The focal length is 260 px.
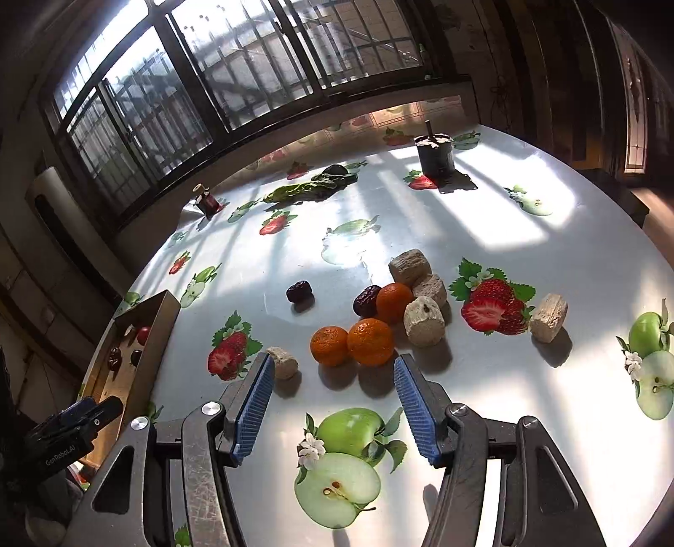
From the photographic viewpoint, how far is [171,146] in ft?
3.986

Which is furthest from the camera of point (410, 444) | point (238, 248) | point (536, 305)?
point (238, 248)

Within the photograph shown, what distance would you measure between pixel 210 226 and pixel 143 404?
0.477 m

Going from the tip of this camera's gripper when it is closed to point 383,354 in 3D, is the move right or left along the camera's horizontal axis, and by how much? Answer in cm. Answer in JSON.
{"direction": "right", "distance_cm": 3.4}

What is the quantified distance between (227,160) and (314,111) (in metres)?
0.525

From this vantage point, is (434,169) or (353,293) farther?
(434,169)

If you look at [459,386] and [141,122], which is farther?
[141,122]

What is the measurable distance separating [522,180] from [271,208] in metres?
0.451

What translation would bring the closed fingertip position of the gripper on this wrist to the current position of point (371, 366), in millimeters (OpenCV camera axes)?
(28, 21, 61)

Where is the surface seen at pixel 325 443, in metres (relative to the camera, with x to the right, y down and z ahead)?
(-0.005, 0.108, 0.159)

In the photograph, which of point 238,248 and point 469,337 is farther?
point 238,248

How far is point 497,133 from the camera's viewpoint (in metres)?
0.346

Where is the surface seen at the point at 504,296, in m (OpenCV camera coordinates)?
(0.142, 0.005, 0.182)

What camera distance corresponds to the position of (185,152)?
49.46 inches

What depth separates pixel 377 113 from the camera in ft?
1.689

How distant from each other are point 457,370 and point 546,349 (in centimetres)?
7.3

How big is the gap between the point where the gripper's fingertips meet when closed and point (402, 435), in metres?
0.074

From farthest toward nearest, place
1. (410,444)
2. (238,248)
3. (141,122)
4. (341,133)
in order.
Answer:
1. (141,122)
2. (341,133)
3. (238,248)
4. (410,444)

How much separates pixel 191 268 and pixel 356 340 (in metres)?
0.408

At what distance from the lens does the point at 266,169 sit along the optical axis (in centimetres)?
65.0

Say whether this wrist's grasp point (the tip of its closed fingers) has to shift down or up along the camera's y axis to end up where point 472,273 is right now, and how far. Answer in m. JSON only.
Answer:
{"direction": "up", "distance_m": 0.052}

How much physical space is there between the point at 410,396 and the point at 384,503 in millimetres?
91

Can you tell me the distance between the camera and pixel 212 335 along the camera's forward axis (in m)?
0.285

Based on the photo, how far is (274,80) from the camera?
1003 millimetres

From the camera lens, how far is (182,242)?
0.604 m

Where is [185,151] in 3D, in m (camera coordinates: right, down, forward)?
(-0.920, -0.870, 1.256)

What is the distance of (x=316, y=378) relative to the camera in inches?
7.85
